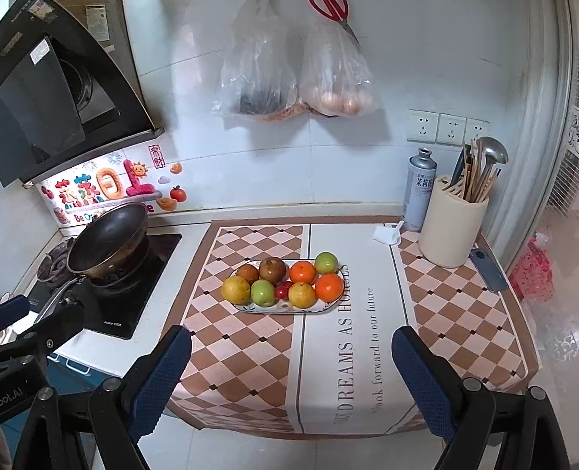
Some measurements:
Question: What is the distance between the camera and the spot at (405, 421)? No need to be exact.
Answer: Roughly 454 mm

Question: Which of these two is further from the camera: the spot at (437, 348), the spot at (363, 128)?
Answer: The spot at (363, 128)

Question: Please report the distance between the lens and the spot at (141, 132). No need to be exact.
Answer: Roughly 594 mm

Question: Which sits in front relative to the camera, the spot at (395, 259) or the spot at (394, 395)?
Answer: The spot at (394, 395)

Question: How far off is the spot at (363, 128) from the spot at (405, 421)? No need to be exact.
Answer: Roughly 735 mm

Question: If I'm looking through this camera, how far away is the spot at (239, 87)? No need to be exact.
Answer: Roughly 492 mm

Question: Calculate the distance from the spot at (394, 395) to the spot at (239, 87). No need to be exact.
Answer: Roughly 680 mm

